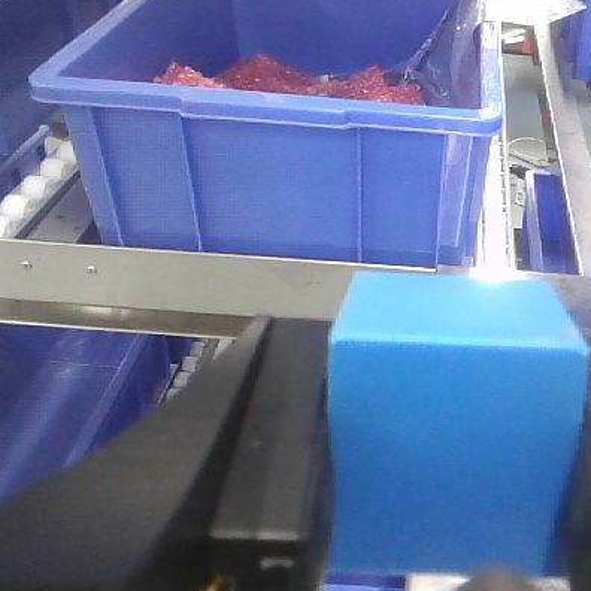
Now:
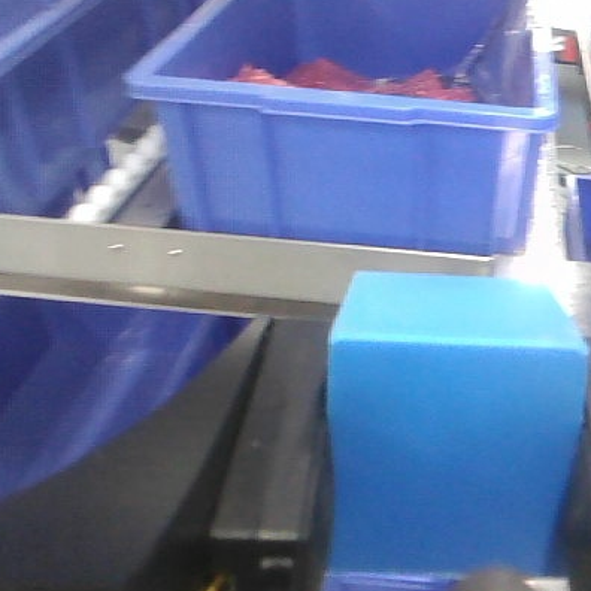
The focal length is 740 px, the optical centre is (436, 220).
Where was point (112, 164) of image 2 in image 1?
[28, 171]
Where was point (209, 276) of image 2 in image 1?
[133, 292]
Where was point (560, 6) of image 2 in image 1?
[511, 0]
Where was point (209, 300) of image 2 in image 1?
[134, 318]
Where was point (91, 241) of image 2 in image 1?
[2, 257]
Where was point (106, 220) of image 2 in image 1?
[18, 234]
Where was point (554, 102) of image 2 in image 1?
[500, 103]
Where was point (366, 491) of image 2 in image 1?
moved
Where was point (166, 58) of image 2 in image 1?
[74, 58]
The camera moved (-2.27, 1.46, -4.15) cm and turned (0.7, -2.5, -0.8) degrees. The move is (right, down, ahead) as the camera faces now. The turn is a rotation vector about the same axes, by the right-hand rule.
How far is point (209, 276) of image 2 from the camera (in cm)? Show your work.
Same point in image 1: (133, 292)
Lens distortion: small
With the camera's turn undone = (133, 292) rotated by (-0.7, 2.5, 0.8) degrees = (169, 296)
Shift in x = 169 - 209 = -40 px
Pixels from centre = 169 - 436 = -267 px
Depth = (focal length * move right - pixels from centre * move ahead) / shift = (740 * (-2.27) - (-267) * (-4.15)) / (-40) = (-1679.8 - 1108.05) / (-40) = -2787.85 / (-40) = 69.7 cm
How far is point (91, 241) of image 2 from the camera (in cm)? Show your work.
Same point in image 1: (2, 257)
Lens distortion: small
With the camera's turn undone = (2, 257) rotated by (-0.7, 2.5, 0.8) degrees = (44, 259)
Shift in x = 44 - 91 = -47 px
Pixels from centre = 44 - 436 = -392 px
Depth = (focal length * move right - pixels from centre * move ahead) / shift = (740 * (-2.27) - (-392) * (-4.15)) / (-47) = (-1679.8 - 1626.8) / (-47) = -3306.6 / (-47) = 70.4 cm
